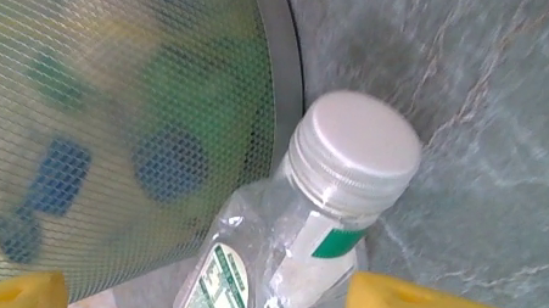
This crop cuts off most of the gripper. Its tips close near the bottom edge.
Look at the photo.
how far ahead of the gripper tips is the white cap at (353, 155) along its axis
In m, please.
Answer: 0.057 m
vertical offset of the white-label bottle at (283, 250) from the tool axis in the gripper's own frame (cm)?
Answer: Down by 5.2 cm
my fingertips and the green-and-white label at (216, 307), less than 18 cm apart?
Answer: Yes
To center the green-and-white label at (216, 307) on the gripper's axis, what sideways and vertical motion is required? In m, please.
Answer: Right by 0.004 m, down by 0.094 m
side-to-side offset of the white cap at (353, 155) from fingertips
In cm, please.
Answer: Right by 4.5 cm
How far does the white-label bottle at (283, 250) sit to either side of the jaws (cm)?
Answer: Right by 2.9 cm
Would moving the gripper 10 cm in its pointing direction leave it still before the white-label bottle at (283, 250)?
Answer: No
